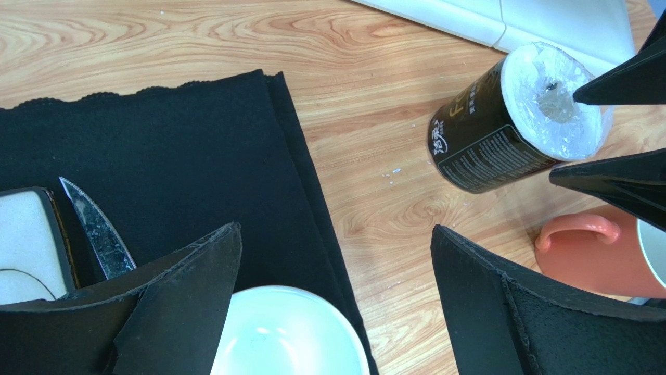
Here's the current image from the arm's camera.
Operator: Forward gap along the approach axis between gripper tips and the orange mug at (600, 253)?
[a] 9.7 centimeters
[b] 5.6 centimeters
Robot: b
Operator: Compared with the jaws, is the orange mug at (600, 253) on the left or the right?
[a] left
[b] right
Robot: b
